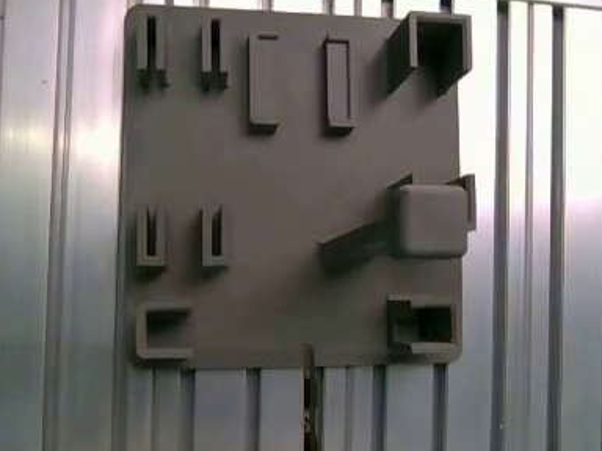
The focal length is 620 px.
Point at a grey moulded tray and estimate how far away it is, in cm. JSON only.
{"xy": [300, 204], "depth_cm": 37.5}
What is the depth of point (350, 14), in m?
0.387
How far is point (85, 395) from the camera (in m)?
0.362
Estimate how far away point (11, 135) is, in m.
0.359
